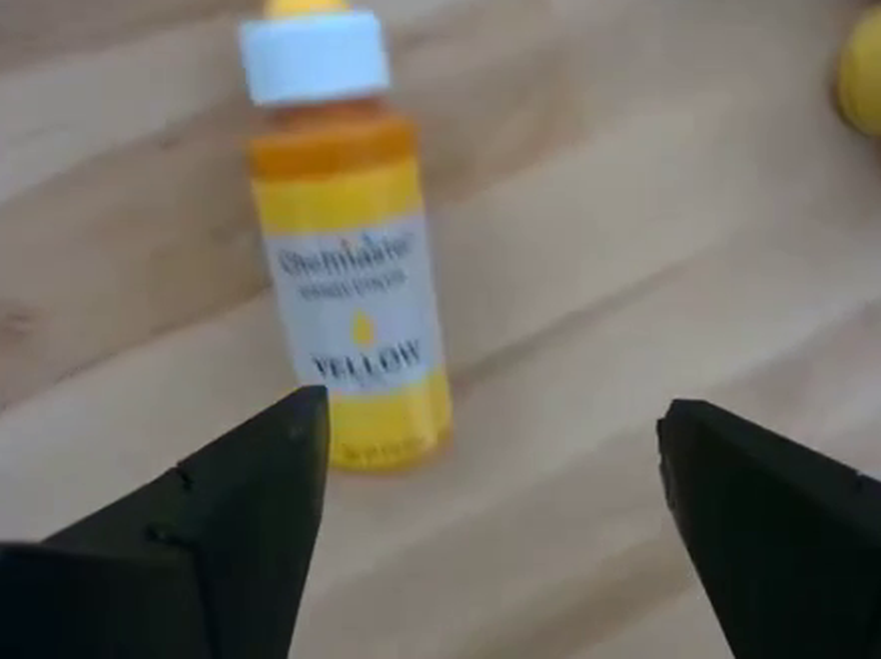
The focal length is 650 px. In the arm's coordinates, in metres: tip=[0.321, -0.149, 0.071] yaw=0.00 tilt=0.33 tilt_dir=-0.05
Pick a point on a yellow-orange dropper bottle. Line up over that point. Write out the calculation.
Yellow-orange dropper bottle: at (332, 152)
Where the gripper would land: (441, 344)
Gap right in the image ≈ -0.021 m
Gap up in the image ≈ 0.041 m
Image right, in the arm's axes = (cos(yaw), sin(yaw)) = (cos(0.00), sin(0.00)) = (1.000, 0.000)
Image up, in the arm's axes = (-sin(yaw), cos(yaw)) = (0.000, 1.000)
Move = gap right * image right + gap up * image up = -0.021 * (1.000, 0.000) + 0.041 * (0.000, 1.000) = (-0.021, 0.041) m
Goal = tip + move = (0.321, -0.149) + (-0.021, 0.041) = (0.300, -0.108) m
Length of the move = sqrt((-0.021)^2 + 0.041^2) = 0.046 m
Lined up before moving (within 0.02 m)? 0.046 >= 0.02, so no
